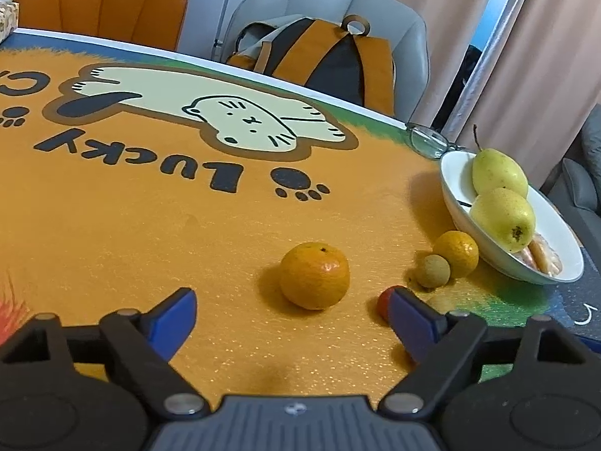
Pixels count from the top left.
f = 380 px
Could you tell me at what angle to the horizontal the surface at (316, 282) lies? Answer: 57°
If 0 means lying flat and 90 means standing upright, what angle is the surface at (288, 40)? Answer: 30°
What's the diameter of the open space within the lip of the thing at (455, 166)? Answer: 19.6 cm
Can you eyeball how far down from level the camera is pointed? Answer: 39°
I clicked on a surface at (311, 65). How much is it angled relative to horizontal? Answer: 36°
